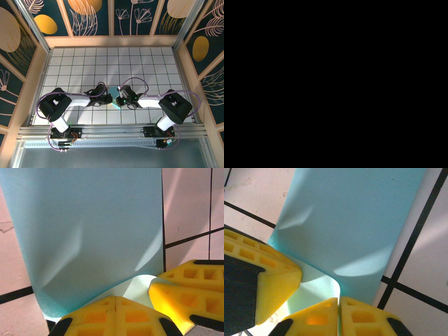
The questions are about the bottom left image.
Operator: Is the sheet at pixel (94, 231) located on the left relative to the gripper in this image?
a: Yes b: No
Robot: a
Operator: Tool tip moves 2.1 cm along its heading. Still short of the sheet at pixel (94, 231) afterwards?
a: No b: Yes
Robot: a
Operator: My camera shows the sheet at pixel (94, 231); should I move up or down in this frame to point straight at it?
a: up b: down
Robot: a
